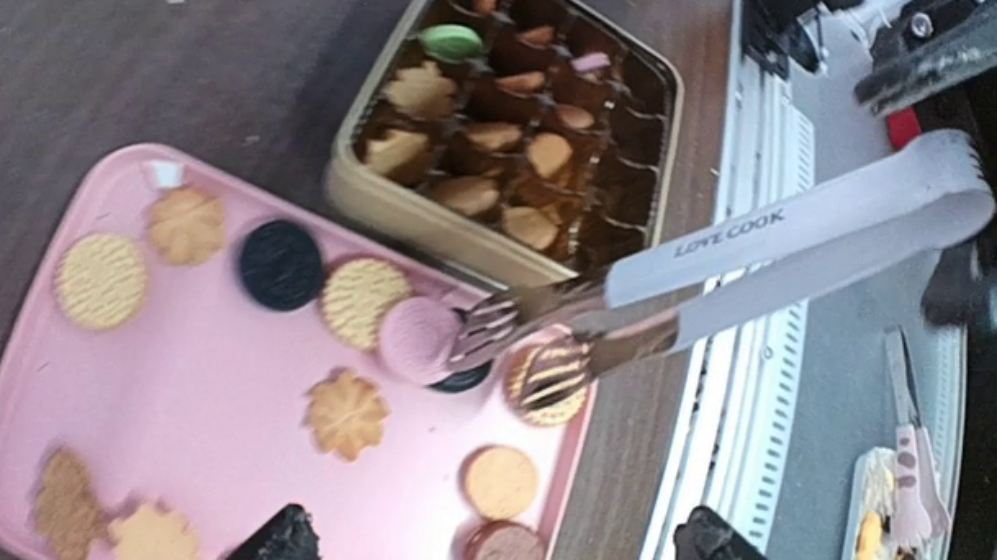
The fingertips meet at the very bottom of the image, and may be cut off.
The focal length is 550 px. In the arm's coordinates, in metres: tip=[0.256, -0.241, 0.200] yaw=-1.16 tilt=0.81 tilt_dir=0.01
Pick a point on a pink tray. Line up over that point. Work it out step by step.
Pink tray: at (180, 405)
Going straight down, the gripper lands at: (357, 461)
Error right in the image ≈ -0.091 m
Error up in the image ≈ 0.021 m
Image right, in the arm's axes = (cos(yaw), sin(yaw)) = (cos(-1.16), sin(-1.16)) = (0.399, -0.917)
Image up, in the arm's axes = (-sin(yaw), cos(yaw)) = (0.917, 0.399)
Move = error right × image right + error up × image up = -0.091 × (0.399, -0.917) + 0.021 × (0.917, 0.399) = (-0.017, 0.092) m
Target = tip + move = (0.256, -0.241) + (-0.017, 0.092) = (0.239, -0.149) m
Length of the move = √((-0.017)² + 0.092²) = 0.094 m
Lined up before the move (within 0.02 m)? 0.094 ≥ 0.02, so no
